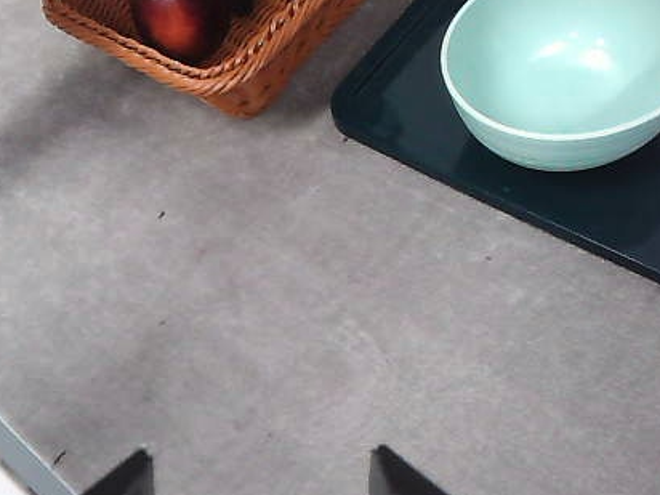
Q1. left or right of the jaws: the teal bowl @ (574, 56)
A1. Right

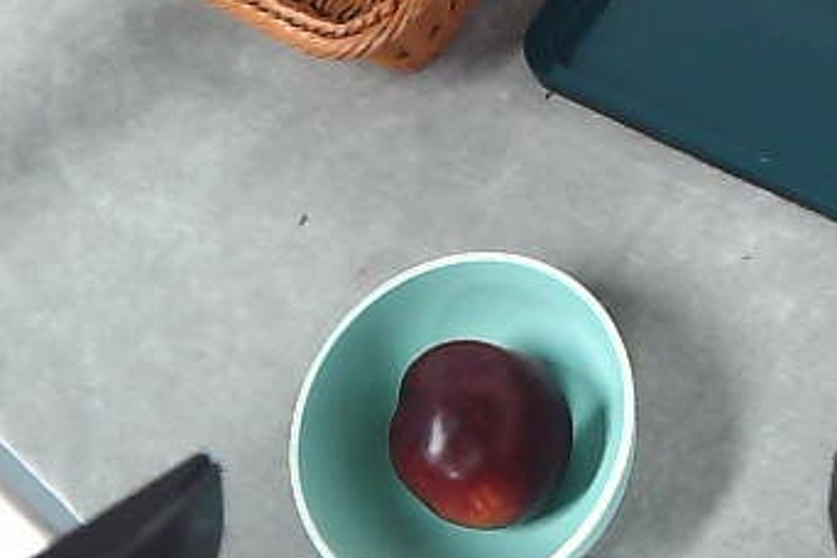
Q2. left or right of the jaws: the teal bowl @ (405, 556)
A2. Left

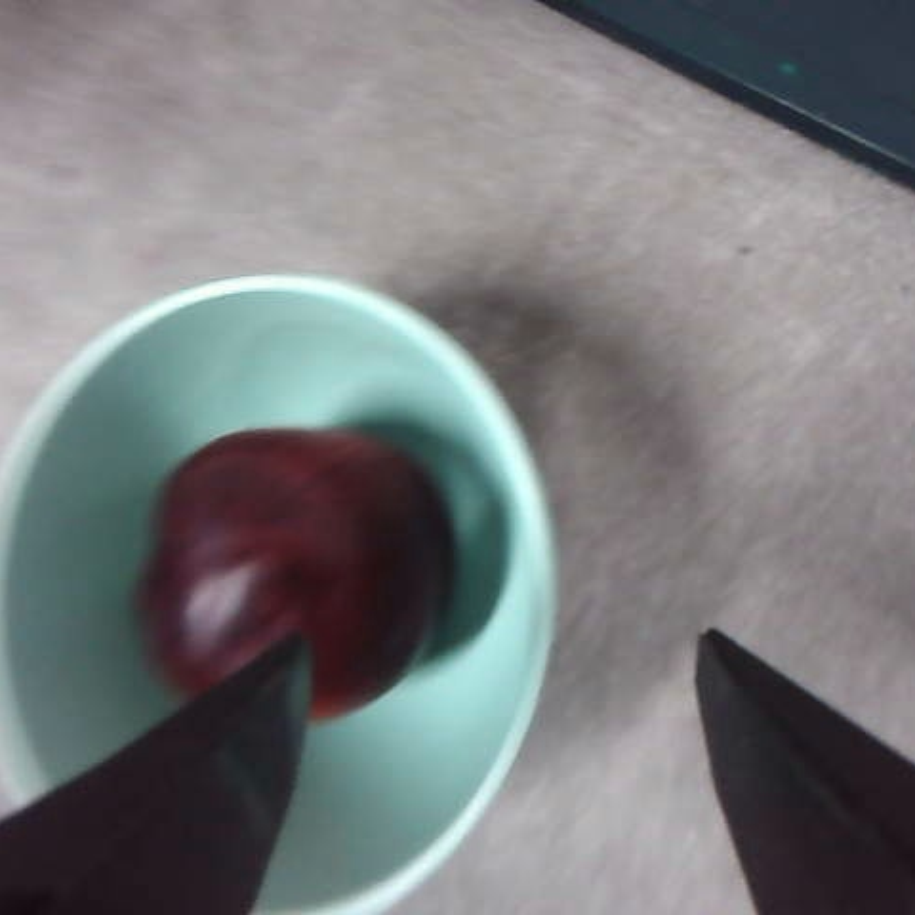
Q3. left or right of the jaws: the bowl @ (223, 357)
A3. Left

